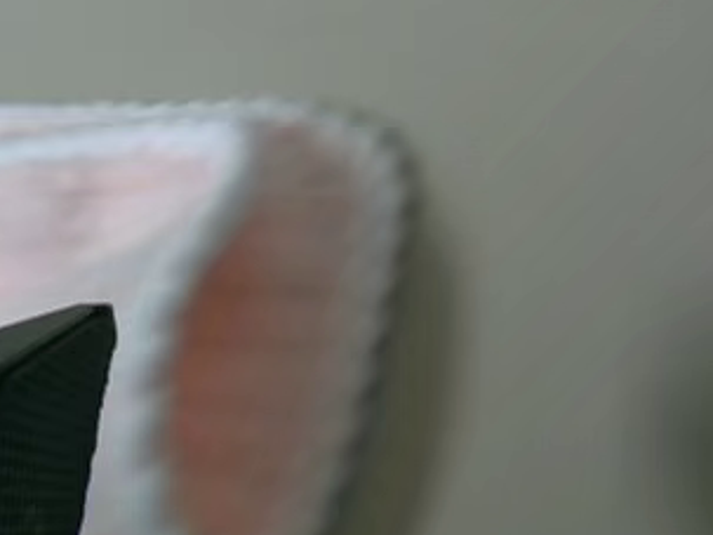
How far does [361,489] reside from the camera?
150mm

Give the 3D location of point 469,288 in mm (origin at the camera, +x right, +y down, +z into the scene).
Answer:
(19, 4, 158)

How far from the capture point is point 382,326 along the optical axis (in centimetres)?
16.2

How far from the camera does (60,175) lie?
0.196m

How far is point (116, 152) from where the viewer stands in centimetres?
19.1

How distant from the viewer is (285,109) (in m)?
0.183

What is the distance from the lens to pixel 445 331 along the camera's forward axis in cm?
15.7

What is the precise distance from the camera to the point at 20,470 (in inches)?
2.92

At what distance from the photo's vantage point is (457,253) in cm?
16.1

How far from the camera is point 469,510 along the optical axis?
141 millimetres
